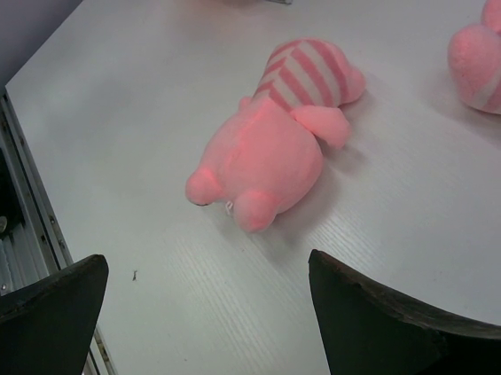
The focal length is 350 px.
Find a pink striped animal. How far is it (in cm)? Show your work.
Location: (262, 163)
Opposite edges: (229, 209), (341, 51)
Size in pixels = √((341 − 229)² + (209 − 51)²) = 194 px
True size ≈ 17.3 cm
Distance from the camera = focal length × true size / size in pixels = 350 × 17.3 / 194 = 31.2 cm
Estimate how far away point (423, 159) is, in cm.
30.7
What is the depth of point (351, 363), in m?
0.102
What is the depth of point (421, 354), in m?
0.066
